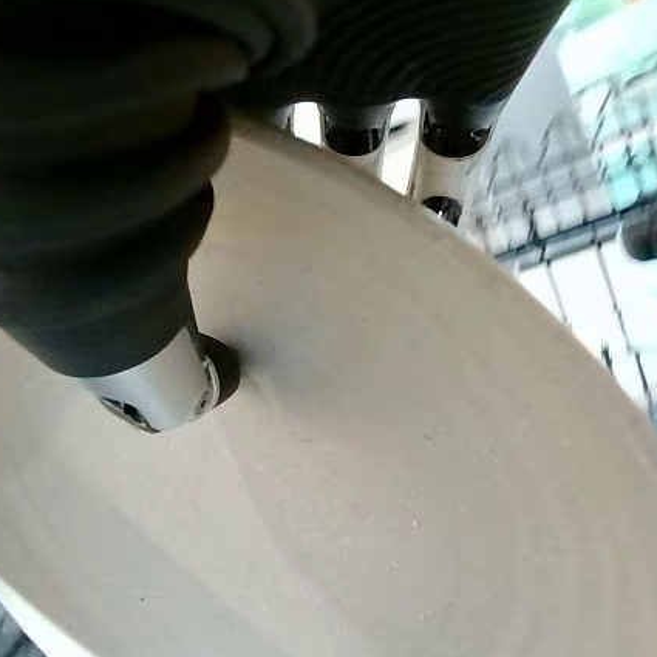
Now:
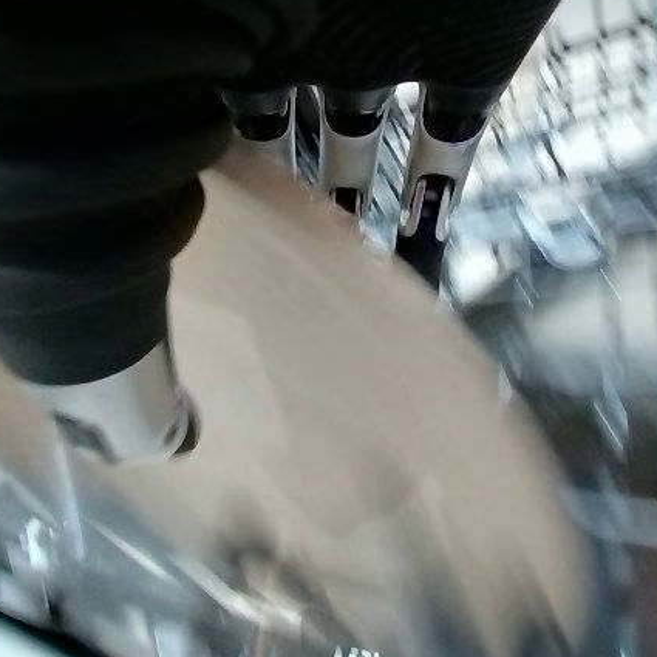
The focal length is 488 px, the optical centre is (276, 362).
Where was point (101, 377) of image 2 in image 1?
on the gripper
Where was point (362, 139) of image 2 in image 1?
moved
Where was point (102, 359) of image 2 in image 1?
on the gripper
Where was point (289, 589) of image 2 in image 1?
out of view
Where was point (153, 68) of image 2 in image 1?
on the gripper
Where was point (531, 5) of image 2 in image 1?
on the gripper
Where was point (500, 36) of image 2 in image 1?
on the gripper
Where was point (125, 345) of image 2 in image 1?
on the gripper
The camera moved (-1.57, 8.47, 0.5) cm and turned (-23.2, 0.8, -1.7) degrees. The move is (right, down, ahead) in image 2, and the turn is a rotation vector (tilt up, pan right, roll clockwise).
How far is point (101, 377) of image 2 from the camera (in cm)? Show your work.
Match in image 1: it moves with the camera, so can't triangulate
Depth by eye ≈ 7.7 cm
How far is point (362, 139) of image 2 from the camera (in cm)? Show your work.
Match in image 1: it moved, so can't triangulate
Depth by eye ≈ 13.2 cm
